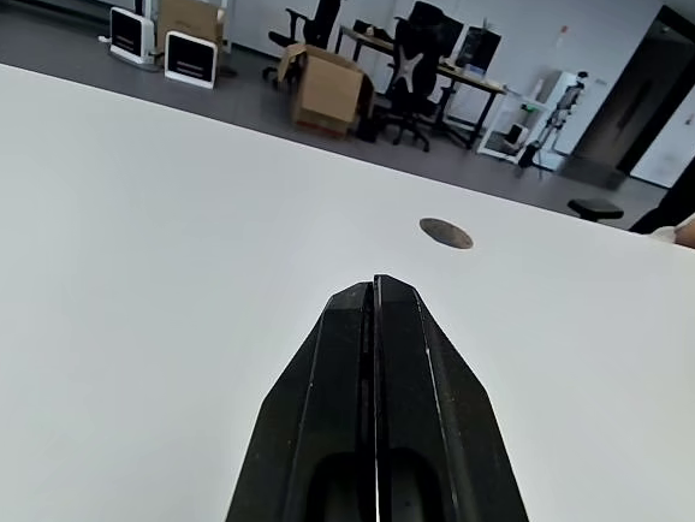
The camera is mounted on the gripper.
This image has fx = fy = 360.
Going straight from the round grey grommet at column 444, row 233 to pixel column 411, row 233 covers 4.3 cm.
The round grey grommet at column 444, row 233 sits 37.7 cm from the camera.
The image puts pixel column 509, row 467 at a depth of 5.3 cm.
